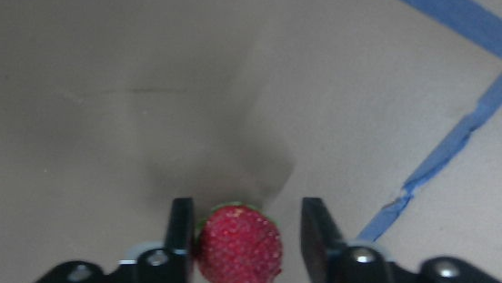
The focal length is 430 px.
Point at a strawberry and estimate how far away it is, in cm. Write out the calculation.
Pixel: (238, 250)
Opposite edges: (204, 223), (273, 278)
Apparent size = sqrt((273 - 204)^2 + (278 - 223)^2) = 88 px
Physical size ≈ 3.0 cm
Distance = focal length * physical size / apparent size = 430 * 3.0 / 88 = 14.7 cm
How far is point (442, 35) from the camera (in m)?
0.131
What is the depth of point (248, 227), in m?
0.146
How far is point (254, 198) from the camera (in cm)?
16.0
